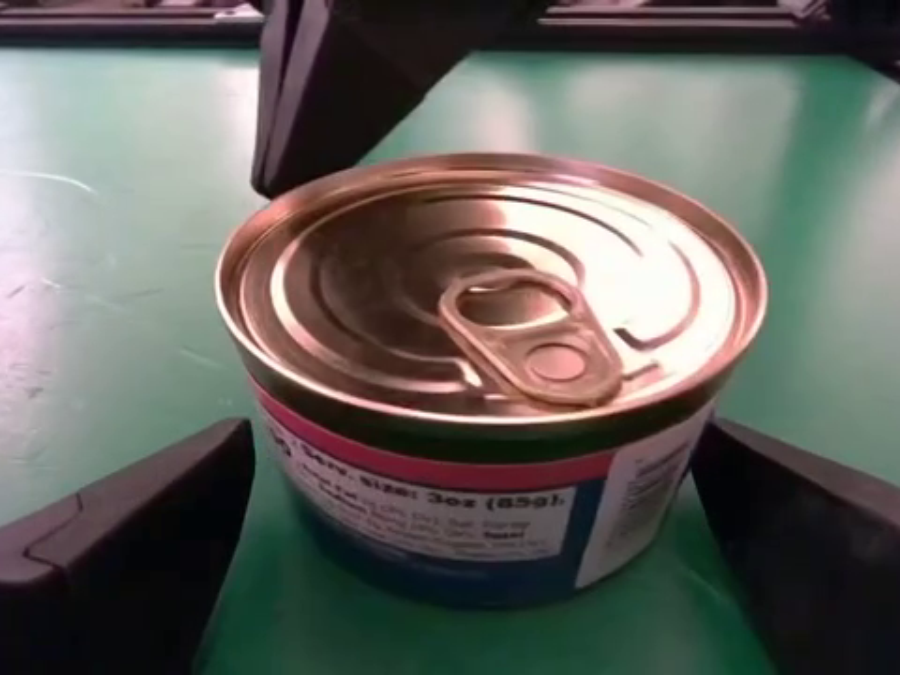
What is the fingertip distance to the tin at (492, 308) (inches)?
1.3 in
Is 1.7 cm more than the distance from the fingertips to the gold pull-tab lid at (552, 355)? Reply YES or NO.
NO
